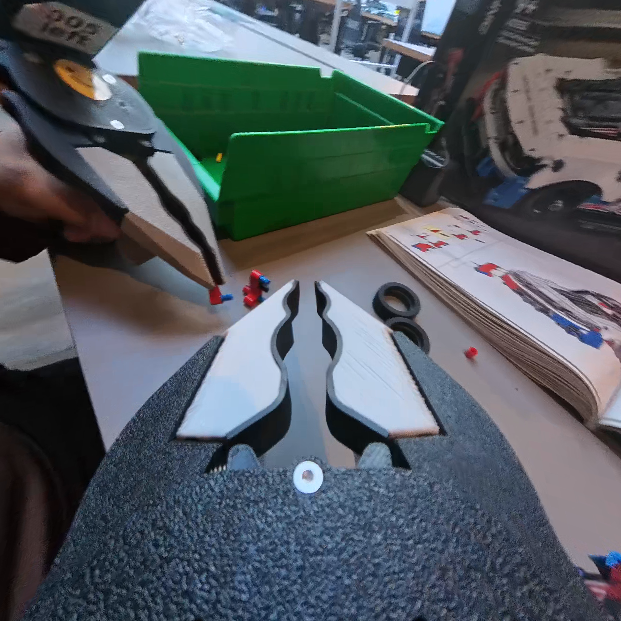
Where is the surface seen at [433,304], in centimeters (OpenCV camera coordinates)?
(12.5, -0.6, 26.5)

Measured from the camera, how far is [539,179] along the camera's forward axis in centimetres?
33.1

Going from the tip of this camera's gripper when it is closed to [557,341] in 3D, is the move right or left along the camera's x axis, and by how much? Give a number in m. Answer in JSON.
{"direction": "right", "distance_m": 0.208}

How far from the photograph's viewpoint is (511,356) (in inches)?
9.19

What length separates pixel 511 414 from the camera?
0.20 metres

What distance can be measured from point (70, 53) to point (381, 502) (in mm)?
272

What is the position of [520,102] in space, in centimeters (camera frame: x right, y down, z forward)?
(25.7, -25.5, 31.9)

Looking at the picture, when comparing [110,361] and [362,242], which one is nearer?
[110,361]

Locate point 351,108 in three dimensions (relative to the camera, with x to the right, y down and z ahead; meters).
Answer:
(0.063, -0.310, 0.400)

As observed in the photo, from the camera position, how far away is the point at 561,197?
0.32 metres

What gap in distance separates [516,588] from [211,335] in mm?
193

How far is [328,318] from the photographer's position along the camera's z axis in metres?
0.10

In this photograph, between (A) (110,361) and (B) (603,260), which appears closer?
(A) (110,361)

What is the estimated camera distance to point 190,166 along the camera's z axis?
0.20 meters

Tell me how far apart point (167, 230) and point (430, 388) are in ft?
0.55

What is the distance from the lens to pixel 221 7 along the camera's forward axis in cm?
99.3

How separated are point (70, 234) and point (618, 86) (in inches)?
20.36

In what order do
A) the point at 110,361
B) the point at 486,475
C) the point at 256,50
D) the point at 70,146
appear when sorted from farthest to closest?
the point at 256,50
the point at 110,361
the point at 70,146
the point at 486,475

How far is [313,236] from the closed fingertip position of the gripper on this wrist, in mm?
163

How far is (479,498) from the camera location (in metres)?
0.05

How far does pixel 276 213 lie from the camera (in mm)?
271

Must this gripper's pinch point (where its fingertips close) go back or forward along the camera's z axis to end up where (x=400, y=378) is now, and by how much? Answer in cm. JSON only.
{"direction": "back", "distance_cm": 7.4}

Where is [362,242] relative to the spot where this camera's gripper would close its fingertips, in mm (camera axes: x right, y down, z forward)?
(63, -67, 158)

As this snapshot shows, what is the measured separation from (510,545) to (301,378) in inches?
6.01

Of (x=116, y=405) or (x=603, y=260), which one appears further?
(x=603, y=260)

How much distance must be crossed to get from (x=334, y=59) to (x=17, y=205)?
826 millimetres

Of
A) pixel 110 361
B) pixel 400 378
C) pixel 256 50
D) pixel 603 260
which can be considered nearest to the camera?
pixel 400 378
